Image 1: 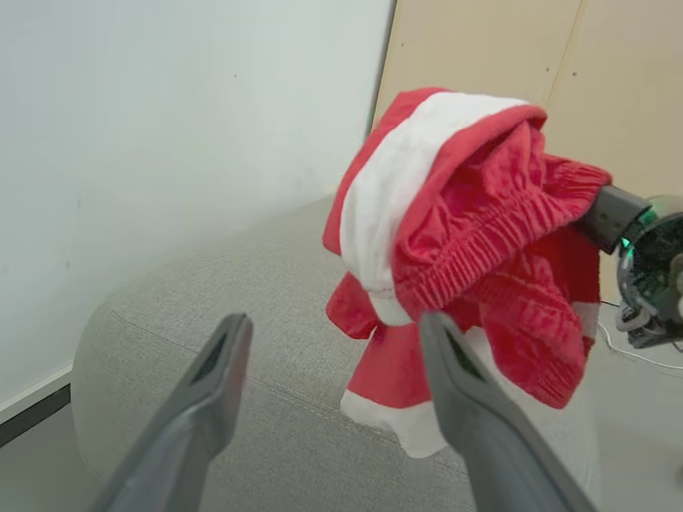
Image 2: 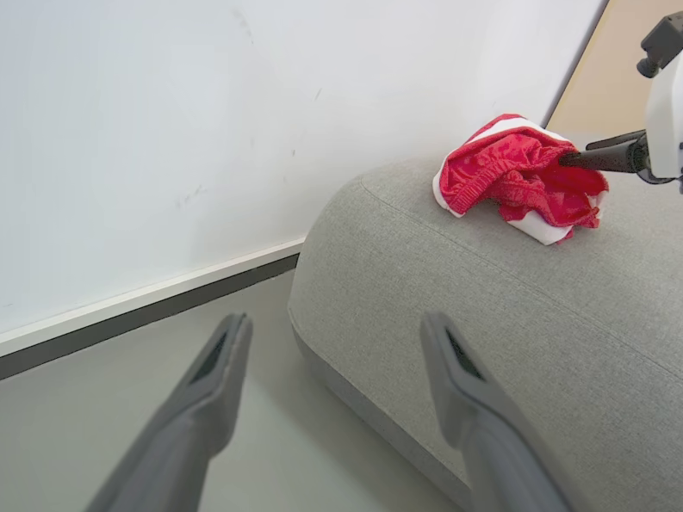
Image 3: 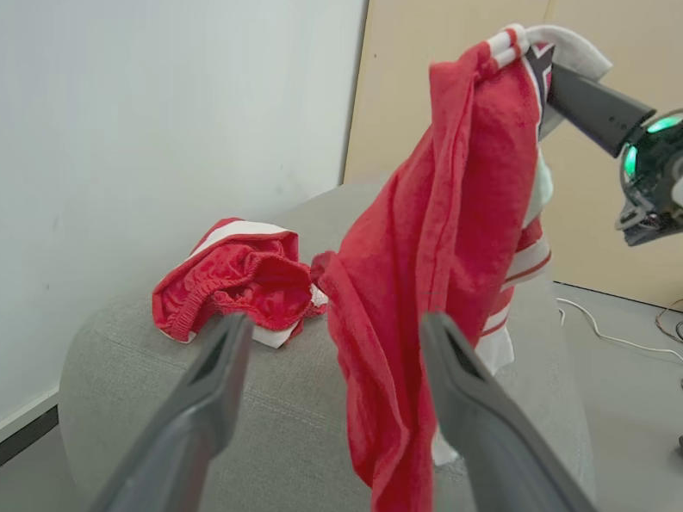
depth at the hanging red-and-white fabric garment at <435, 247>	19.3 centimetres
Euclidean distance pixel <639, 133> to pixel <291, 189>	117.2 centimetres
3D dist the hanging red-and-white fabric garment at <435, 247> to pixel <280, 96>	105.6 centimetres
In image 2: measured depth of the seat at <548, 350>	36.4 centimetres
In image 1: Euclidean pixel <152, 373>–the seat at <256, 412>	11.8 centimetres
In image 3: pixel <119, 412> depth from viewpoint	39.3 centimetres
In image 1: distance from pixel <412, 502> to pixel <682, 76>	156.3 centimetres
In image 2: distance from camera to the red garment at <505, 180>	40.7 centimetres
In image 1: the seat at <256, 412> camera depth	36.6 centimetres
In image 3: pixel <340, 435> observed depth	34.4 centimetres
